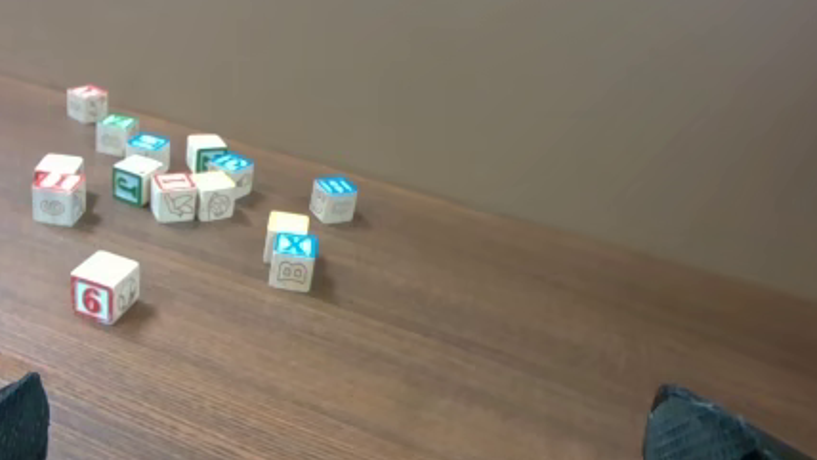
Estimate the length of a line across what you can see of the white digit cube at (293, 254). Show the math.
True span: about 3.8 cm
Edges: (290, 288), (296, 235)
Span in the image = sqrt((296 - 290)^2 + (288 - 235)^2) = 53 px
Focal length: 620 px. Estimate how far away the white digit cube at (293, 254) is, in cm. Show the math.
Distance from the camera = focal length * true span / span in the image = 620 * 3.8 / 53 = 44.5 cm
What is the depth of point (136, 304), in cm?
40.0
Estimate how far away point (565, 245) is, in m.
0.588
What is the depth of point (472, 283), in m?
0.497
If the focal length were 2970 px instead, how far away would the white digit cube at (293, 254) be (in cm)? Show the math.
Distance from the camera = focal length * true span / span in the image = 2970 * 3.8 / 53 = 212.9 cm
